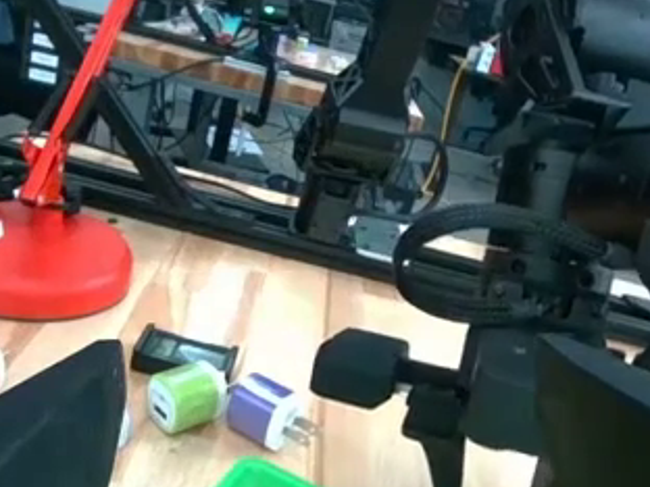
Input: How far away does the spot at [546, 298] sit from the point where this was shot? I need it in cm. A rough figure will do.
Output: I'd estimate 30 cm.
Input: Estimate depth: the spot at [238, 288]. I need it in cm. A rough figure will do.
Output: 55 cm or so.
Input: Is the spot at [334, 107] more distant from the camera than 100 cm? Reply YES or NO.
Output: NO
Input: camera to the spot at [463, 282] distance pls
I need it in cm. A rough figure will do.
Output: The camera is 65 cm from the spot at [463, 282].
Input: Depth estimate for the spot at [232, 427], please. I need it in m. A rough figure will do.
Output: The depth is 0.38 m.
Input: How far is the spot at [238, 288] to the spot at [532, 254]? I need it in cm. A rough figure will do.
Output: Roughly 30 cm in a straight line.
